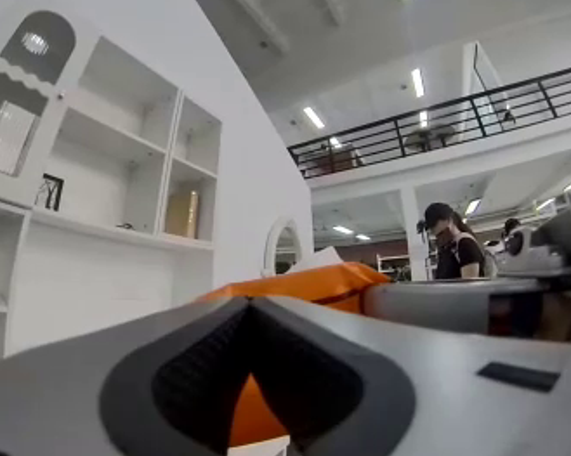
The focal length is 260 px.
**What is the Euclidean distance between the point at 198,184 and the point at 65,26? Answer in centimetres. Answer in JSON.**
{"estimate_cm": 81.0}

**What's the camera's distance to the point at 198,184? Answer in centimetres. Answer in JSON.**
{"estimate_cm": 109.2}

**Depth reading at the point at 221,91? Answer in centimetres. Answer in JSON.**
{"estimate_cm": 164.6}

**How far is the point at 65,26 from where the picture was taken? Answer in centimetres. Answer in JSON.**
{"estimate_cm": 47.7}

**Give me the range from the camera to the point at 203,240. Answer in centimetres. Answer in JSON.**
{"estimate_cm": 104.9}

